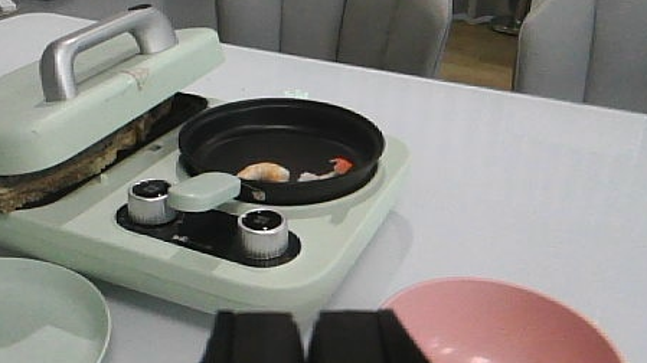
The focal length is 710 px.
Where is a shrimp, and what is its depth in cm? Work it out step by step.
Location: (270, 172)
Edges: (240, 170), (289, 173)
Size in the image = sqrt((289 - 240)**2 + (173 - 170)**2) = 49 px
Real size ~ 3.9 cm
Distance from the camera = focal length * real size / size in the image = 710 * 3.9 / 49 = 56.5 cm
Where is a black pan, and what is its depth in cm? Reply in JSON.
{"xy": [294, 133], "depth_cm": 62.7}
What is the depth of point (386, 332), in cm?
10.3
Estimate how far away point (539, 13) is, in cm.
118.1
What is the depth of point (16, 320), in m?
0.469
